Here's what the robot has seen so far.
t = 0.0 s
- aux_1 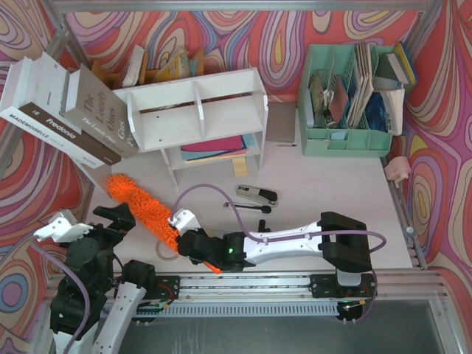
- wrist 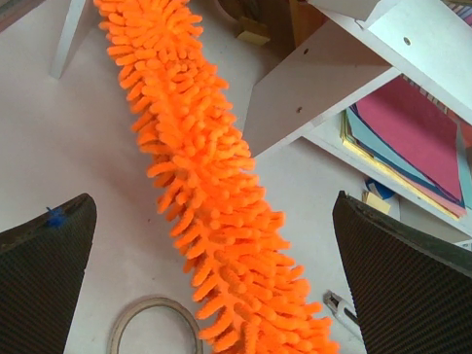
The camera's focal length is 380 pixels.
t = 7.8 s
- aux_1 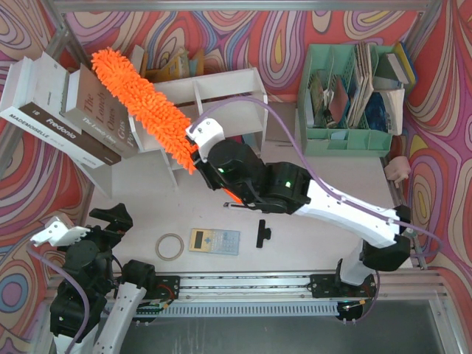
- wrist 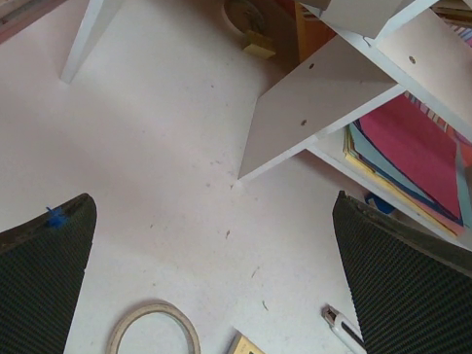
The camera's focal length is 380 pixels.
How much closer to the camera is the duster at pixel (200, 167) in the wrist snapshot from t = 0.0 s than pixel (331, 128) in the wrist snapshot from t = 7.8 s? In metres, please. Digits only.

0.094

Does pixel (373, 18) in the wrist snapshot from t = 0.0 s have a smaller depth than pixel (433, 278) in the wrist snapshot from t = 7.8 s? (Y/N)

N.

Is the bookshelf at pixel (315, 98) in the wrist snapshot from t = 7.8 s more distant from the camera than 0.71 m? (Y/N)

N.

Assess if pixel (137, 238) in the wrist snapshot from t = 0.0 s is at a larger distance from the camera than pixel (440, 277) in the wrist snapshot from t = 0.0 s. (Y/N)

Y.

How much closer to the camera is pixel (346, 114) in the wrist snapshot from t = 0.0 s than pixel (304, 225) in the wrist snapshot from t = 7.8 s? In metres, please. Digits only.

0.102

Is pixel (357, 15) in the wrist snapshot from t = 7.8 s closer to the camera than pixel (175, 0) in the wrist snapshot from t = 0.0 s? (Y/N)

Y.

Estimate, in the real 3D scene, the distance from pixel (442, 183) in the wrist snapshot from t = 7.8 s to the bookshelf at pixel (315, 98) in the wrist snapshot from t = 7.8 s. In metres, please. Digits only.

0.232

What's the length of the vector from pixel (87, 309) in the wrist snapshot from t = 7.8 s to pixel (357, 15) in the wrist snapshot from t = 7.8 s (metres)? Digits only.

0.327

